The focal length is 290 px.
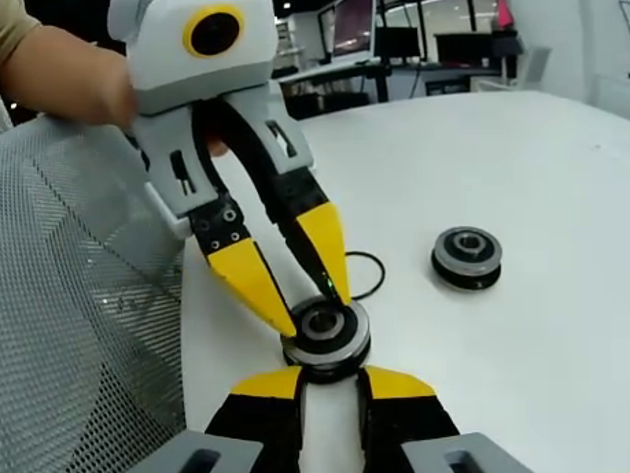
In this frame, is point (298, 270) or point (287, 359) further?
point (298, 270)

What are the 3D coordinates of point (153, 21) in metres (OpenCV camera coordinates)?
(-0.069, -0.086, 0.080)

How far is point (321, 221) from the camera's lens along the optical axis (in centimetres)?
13.2

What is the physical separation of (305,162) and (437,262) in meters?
0.092

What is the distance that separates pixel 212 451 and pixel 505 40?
2.524 metres

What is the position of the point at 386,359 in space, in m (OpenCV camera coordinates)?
(0.033, 0.059, 0.127)

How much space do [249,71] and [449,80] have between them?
2126 millimetres

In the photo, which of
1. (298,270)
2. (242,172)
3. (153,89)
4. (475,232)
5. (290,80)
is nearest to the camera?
(153,89)

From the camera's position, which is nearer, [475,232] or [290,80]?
[475,232]

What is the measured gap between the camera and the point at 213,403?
119 mm

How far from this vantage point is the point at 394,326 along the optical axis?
141 mm

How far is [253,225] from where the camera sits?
25.3 cm

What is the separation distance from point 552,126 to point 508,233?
40.6cm

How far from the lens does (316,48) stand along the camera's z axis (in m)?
4.169

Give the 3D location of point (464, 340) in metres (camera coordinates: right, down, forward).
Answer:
(0.073, 0.053, 0.123)

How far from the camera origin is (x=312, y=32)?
406.9cm

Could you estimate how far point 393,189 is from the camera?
26.3 centimetres

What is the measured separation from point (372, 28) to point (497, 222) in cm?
61.5

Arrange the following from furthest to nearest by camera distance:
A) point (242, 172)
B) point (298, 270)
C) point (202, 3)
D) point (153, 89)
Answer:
1. point (242, 172)
2. point (298, 270)
3. point (153, 89)
4. point (202, 3)

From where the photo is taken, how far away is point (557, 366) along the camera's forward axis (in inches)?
3.63

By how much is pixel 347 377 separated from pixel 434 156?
280mm

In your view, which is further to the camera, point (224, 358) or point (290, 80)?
point (290, 80)

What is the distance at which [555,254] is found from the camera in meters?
0.150
